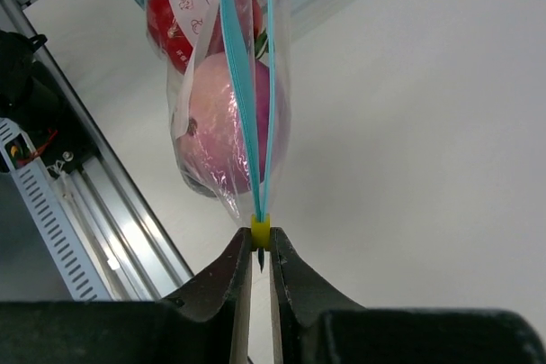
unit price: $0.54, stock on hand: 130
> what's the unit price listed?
$0.54 per unit
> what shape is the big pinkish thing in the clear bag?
it's rounded, kind of like a ball.
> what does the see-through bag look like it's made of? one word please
plastic
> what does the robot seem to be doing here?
working the zipper on a bag
